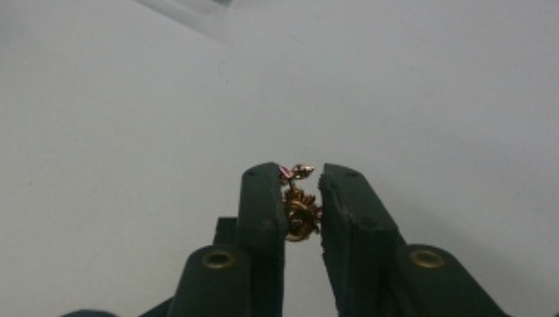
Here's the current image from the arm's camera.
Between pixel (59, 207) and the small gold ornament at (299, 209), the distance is 16.4 cm.
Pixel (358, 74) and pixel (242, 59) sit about 6.6 cm from each other.
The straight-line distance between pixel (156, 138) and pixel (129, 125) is 2.1 cm.
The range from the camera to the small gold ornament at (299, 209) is 9.7 cm.
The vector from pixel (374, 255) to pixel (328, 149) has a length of 12.3 cm.
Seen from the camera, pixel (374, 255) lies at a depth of 7.3 cm.
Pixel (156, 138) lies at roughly 21.6 cm from the camera.
